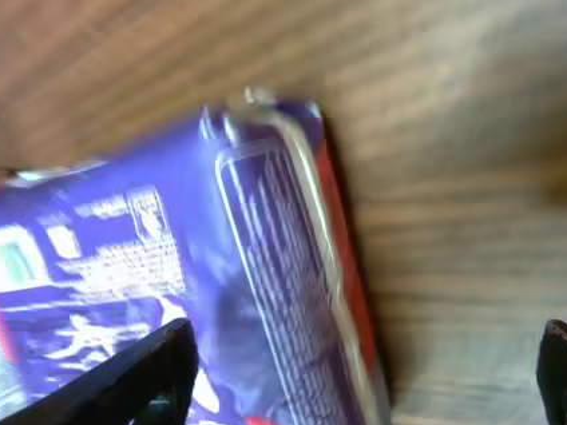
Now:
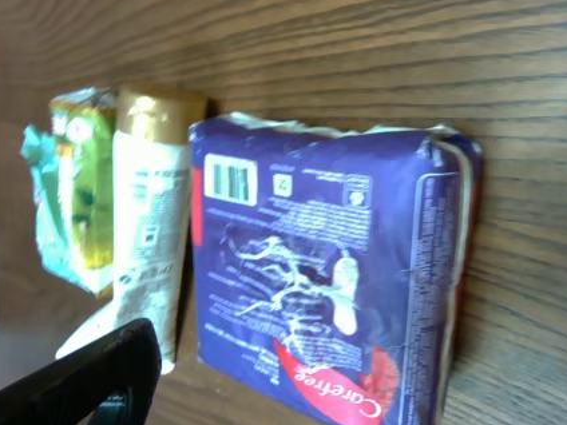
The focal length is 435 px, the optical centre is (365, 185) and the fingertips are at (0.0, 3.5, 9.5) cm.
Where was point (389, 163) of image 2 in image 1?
[171, 160]
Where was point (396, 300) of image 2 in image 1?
[250, 342]
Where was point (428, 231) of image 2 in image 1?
[257, 234]
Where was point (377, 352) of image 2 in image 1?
[256, 422]
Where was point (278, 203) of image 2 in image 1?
[70, 269]
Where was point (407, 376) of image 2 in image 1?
out of view
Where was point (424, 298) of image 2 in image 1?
[287, 327]
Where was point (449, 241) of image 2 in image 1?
[298, 236]
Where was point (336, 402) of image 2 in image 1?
out of view
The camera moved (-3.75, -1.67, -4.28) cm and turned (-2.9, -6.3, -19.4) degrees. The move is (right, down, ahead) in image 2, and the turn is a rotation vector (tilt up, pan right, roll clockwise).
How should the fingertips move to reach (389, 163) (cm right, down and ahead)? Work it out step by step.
Same point in image 1: (171, 160)
Lens distortion: small
With the camera's turn undone = (171, 160) rotated by (2.9, 6.3, 19.4) degrees = (246, 86)
Shift in x = 246 - 389 = -143 px
Pixels from centre = 246 - 365 = -119 px
Depth = (focal length · move right - pixels from centre · move ahead) / shift = (435 · (-3.75) - (-119) · (-4.28)) / (-143) = (-1631.25 - 509.32) / (-143) = -2140.57 / (-143) = 15.0 cm
Right of the camera = (x - centre x) · depth / focal length = (389 - 365) · 15.0 / 435 = 0.8 cm
Down from the camera = (y - centre y) · depth / focal length = (163 - 185) · 15.0 / 435 = -0.8 cm
Offset = (right, down, depth) - fingertips = (0.8, -0.8, 15.0) - (0.0, 3.5, 9.5) = (0.8, -4.3, 5.5) cm
If I closed now, would that point be between the fingertips? no
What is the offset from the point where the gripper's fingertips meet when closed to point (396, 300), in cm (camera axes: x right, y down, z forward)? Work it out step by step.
Same point in image 1: (250, 342)
Lens distortion: small
With the camera's turn undone = (250, 342) rotated by (2.9, 6.3, 19.4) degrees = (261, 277)
Shift in x = 261 - 396 = -135 px
Pixels from centre = 261 - 365 = -104 px
Depth = (focal length · move right - pixels from centre · move ahead) / shift = (435 · (-3.75) - (-104) · (-4.28)) / (-135) = (-1631.25 - 445.12) / (-135) = -2076.37 / (-135) = 15.4 cm
Right of the camera = (x - centre x) · depth / focal length = (396 - 365) · 15.4 / 435 = 1.1 cm
Down from the camera = (y - centre y) · depth / focal length = (300 - 185) · 15.4 / 435 = 4.1 cm
Offset = (right, down, depth) - fingertips = (1.1, 4.1, 15.4) - (0.0, 3.5, 9.5) = (1.1, 0.6, 5.9) cm
If I closed now, would that point be between the fingertips? no
